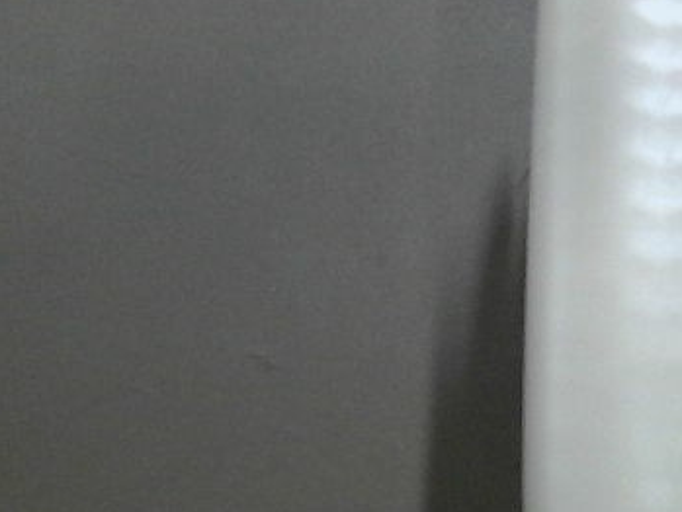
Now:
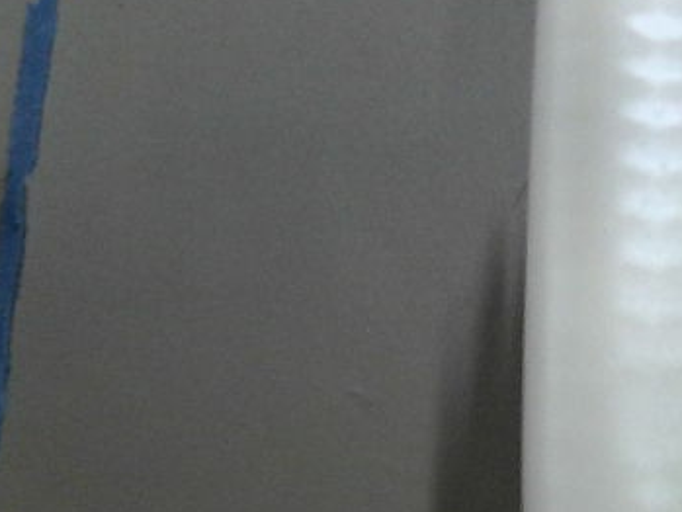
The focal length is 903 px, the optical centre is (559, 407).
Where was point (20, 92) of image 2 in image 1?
out of view
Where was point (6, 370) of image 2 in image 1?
out of view
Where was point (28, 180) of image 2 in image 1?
out of view
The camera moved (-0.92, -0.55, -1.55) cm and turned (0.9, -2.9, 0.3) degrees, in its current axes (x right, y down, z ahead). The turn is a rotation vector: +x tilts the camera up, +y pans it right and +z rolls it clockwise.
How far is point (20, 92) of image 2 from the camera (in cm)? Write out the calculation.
Same point in image 1: out of view, so can't triangulate
Depth ≈ 27.4 cm
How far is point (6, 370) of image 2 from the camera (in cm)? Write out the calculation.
Same point in image 1: out of view, so can't triangulate
Depth ≈ 26.3 cm
